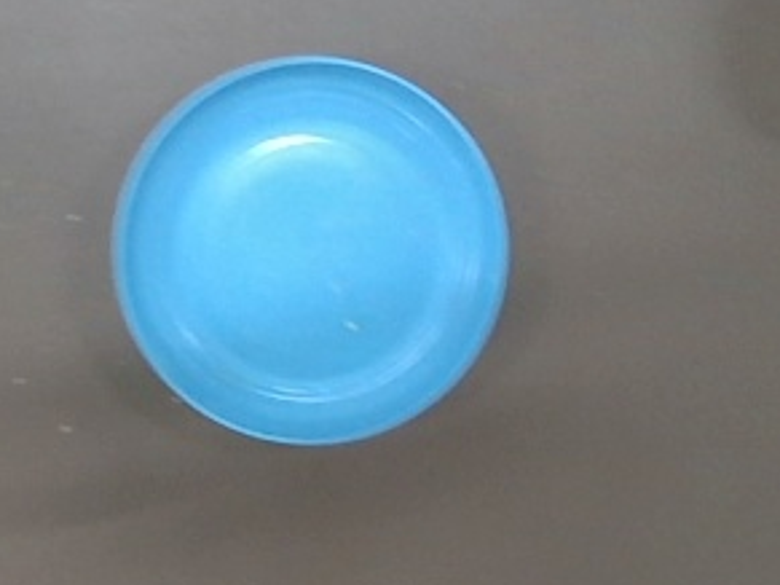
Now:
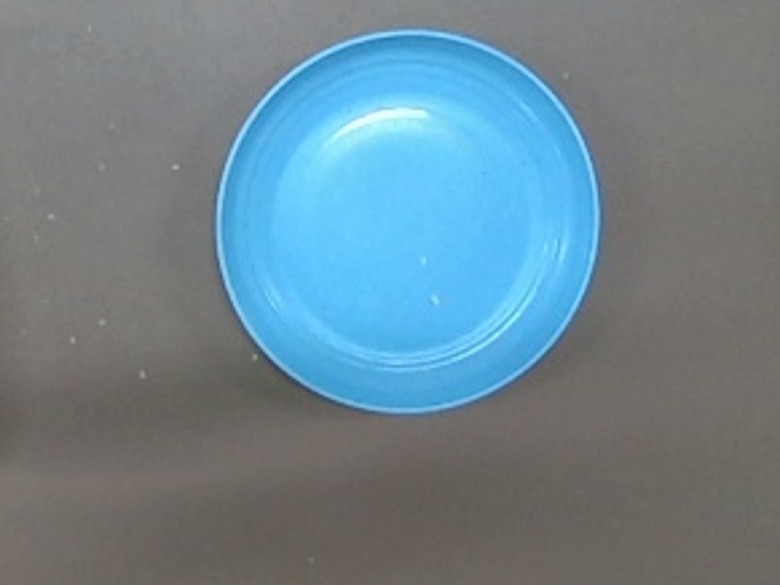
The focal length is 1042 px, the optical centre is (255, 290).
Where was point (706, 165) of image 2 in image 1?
[611, 160]
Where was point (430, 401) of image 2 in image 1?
[355, 427]
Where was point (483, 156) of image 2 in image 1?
[383, 175]
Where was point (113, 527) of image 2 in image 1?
[54, 582]
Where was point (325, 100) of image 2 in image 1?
[216, 136]
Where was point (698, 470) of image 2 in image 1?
[636, 467]
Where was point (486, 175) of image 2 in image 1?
[388, 194]
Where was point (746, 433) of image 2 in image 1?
[680, 424]
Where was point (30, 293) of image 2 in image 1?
out of view
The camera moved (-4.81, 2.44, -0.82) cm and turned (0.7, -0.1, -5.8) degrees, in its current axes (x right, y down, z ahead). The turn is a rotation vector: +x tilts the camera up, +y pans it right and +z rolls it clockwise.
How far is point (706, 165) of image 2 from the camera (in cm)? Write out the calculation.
Same point in image 1: (611, 160)
Lens distortion: small
Corrected for the turn = (611, 160) rotated by (-0.7, 0.1, 5.8) degrees = (623, 209)
Shift in x = 623 − 706 = -83 px
Pixels from centre = 623 − 255 = 368 px
Depth = (focal length × move right − pixels from centre × move ahead) / shift = (1042 × (-4.81) − 368 × (-0.82)) / (-83) = (-5012.02 − (-301.76)) / (-83) = -4710.26 / (-83) = 56.8 cm
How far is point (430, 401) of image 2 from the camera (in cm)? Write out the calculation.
Same point in image 1: (355, 427)
Lens distortion: small
Corrected for the turn = (355, 427) rotated by (-0.7, 0.1, 5.8) degrees = (342, 449)
Shift in x = 342 − 430 = -88 px
Pixels from centre = 342 − 255 = 87 px
Depth = (focal length × move right − pixels from centre × move ahead) / shift = (1042 × (-4.81) − 87 × (-0.82)) / (-88) = (-5012.02 − (-71.34)) / (-88) = -4940.68 / (-88) = 56.1 cm
